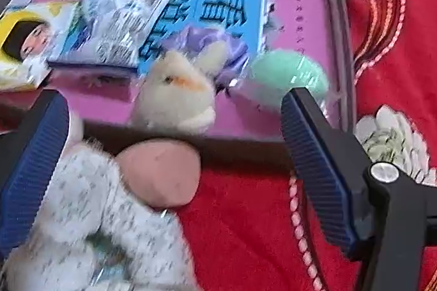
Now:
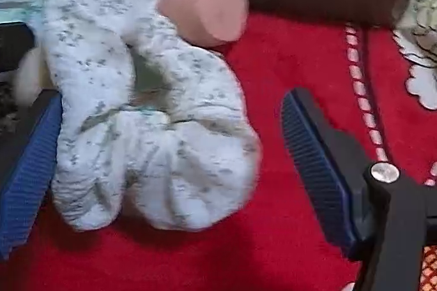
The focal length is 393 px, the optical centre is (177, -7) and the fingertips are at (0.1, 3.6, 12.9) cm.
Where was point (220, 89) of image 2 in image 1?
[169, 263]
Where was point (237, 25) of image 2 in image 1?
[191, 190]
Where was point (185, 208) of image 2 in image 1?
out of view
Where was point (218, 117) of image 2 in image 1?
[168, 284]
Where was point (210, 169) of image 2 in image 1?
out of view
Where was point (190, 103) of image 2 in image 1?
[145, 274]
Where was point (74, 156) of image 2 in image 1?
out of view
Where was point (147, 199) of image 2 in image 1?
out of view
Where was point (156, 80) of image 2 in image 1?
[121, 253]
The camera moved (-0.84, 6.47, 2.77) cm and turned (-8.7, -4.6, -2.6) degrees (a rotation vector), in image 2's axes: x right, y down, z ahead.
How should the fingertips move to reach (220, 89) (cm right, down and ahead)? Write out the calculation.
In image 1: (169, 263)
Lens distortion: too large to triangulate
Estimated depth ≈ 14.0 cm
Right of the camera = (x − centre x) × depth / focal length = (220 − 177) × 14.0 / 393 = 1.5 cm
Down from the camera = (y − centre y) × depth / focal length = (89 − (-7)) × 14.0 / 393 = 3.4 cm
Offset = (right, down, depth) − fingertips = (1.5, 3.4, 14.0) − (0.1, 3.6, 12.9) = (1.4, -0.2, 1.1) cm
If I closed now, would that point be between the fingertips? maybe
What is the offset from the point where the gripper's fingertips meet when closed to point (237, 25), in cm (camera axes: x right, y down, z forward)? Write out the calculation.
In image 1: (191, 190)
Lens distortion: too large to triangulate
Estimated depth ≈ 19.1 cm
Right of the camera = (x − centre x) × depth / focal length = (237 − 177) × 19.1 / 393 = 2.9 cm
Down from the camera = (y − centre y) × depth / focal length = (25 − (-7)) × 19.1 / 393 = 1.6 cm
Offset = (right, down, depth) − fingertips = (2.9, 1.6, 19.1) − (0.1, 3.6, 12.9) = (2.8, -2.0, 6.2) cm
If I closed now, would that point be between the fingertips? no
